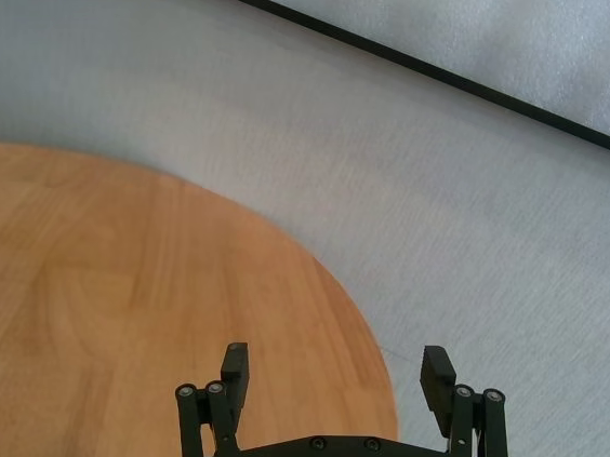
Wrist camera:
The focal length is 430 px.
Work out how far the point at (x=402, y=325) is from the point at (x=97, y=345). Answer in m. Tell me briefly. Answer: The 3D distance between the point at (x=402, y=325) and the point at (x=97, y=345) comes to 0.401 metres.
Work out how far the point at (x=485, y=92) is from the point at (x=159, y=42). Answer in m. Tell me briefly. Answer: The 3D distance between the point at (x=485, y=92) and the point at (x=159, y=42) comes to 0.390 metres.
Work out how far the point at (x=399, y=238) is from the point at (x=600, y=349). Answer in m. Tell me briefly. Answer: The 3D distance between the point at (x=399, y=238) and the point at (x=600, y=349) comes to 0.284 metres.
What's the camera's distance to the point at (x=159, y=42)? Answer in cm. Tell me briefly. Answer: Along the camera's viewing axis, the point at (x=159, y=42) is 53.8 centimetres out.
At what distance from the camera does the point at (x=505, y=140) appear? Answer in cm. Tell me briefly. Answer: The depth of the point at (x=505, y=140) is 46.8 centimetres.
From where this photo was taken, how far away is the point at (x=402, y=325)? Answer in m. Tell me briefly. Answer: The estimated depth of the point at (x=402, y=325) from the camera is 0.585 metres.
